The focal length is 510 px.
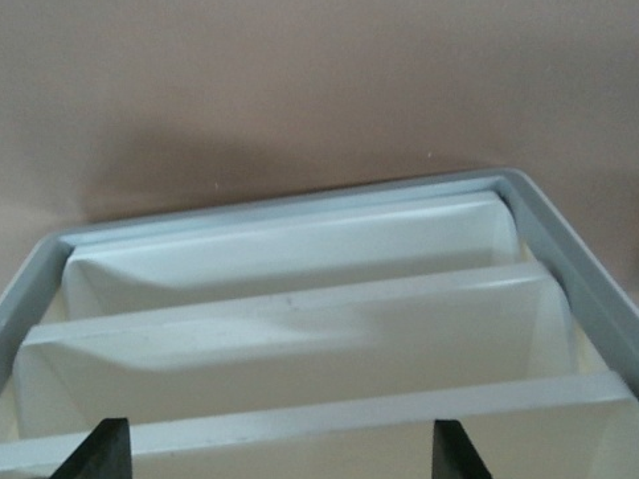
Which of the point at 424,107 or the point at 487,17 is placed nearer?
the point at 487,17

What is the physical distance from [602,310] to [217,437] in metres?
0.15

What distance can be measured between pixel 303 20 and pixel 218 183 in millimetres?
103

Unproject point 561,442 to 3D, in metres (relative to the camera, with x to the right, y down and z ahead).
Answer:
(0.088, 0.074, 0.184)

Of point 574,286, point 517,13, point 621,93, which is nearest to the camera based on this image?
point 574,286

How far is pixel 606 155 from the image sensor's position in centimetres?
29.7

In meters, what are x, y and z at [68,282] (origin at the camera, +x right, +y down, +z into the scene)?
(-0.142, 0.024, 0.286)

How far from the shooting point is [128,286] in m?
0.30

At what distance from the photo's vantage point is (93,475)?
0.12 m

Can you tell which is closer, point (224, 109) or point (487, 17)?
point (487, 17)

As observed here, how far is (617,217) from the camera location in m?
0.32

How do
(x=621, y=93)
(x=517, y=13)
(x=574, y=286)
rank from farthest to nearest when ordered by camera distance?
(x=621, y=93) → (x=517, y=13) → (x=574, y=286)

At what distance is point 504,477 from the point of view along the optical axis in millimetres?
192

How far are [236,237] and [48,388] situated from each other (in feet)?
0.40

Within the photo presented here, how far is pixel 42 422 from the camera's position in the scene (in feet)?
0.78

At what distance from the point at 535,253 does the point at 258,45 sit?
0.17 metres

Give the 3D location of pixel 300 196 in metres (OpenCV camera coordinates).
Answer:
(-0.011, -0.025, 0.304)

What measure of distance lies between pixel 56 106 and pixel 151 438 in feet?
0.62

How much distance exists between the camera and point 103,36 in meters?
0.26

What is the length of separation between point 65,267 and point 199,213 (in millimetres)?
82

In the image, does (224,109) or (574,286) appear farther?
(224,109)

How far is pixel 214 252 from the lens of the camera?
11.65 inches

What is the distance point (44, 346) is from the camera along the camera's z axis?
0.24m
